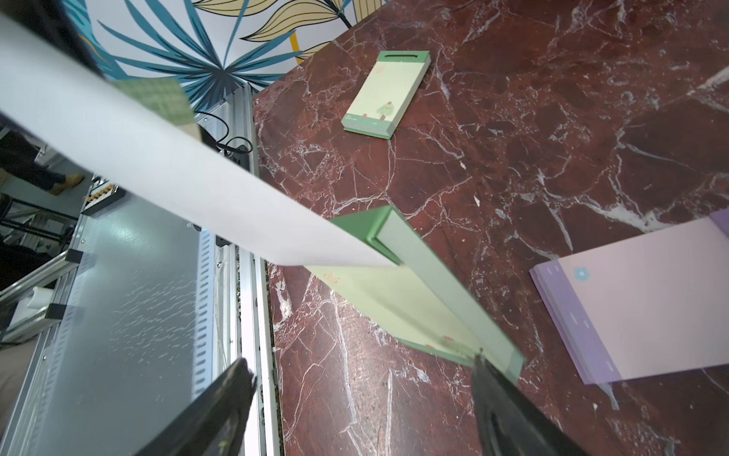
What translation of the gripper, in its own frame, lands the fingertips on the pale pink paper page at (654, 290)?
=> right by 236 mm, down by 48 mm, forward by 101 mm
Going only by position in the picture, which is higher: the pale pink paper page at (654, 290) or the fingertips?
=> the pale pink paper page at (654, 290)
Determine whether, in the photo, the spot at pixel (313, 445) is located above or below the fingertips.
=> below
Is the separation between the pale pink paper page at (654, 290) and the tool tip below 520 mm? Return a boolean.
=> true
